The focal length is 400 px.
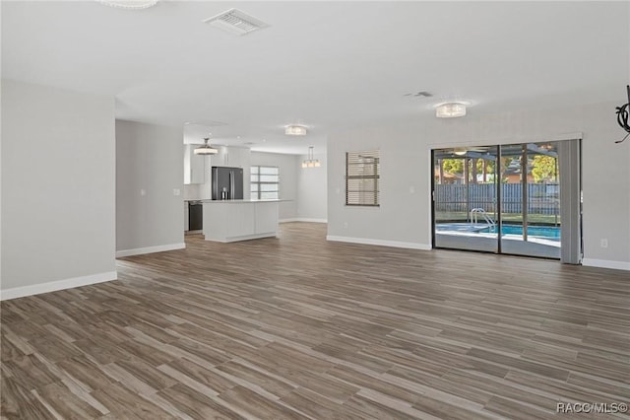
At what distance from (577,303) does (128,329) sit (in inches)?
172

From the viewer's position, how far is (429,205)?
7.91m

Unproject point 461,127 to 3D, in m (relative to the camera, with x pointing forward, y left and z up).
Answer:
(7.49, -2.75, 1.55)

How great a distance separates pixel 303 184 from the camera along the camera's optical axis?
15.3 m

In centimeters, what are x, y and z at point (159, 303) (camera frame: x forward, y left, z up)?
(422, 164, -99)

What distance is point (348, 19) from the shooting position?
10.1 feet

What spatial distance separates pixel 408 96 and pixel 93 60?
12.8 feet

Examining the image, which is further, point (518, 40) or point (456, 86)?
point (456, 86)

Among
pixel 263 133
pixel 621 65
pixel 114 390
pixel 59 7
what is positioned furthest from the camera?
pixel 263 133

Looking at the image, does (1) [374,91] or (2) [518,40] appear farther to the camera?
(1) [374,91]

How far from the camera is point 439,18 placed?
10.1ft

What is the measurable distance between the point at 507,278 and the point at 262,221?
614 centimetres

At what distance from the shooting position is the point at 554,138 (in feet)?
21.2

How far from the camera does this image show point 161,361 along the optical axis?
9.00 feet

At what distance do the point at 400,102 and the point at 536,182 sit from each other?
291cm

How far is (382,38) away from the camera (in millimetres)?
3477

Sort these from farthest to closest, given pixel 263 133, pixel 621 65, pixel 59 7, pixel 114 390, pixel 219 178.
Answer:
pixel 219 178
pixel 263 133
pixel 621 65
pixel 59 7
pixel 114 390

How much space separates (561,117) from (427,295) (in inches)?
162

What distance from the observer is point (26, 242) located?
15.1 feet

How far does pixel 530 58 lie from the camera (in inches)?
159

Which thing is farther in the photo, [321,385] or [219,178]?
[219,178]

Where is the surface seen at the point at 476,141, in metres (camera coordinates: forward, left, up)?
(7.34, -2.99, 1.26)

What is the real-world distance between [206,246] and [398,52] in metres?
6.06
